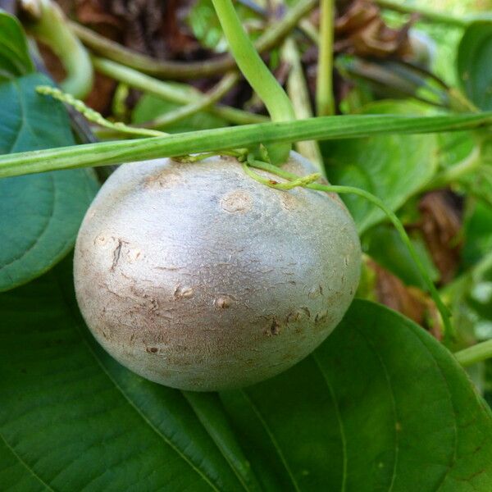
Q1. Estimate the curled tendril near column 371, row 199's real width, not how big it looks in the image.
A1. 0.2 centimetres

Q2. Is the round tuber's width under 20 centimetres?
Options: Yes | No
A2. Yes

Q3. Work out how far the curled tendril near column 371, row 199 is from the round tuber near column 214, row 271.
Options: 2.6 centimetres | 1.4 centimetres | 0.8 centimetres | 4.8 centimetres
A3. 4.8 centimetres

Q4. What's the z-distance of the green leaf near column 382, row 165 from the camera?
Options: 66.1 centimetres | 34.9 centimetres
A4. 34.9 centimetres

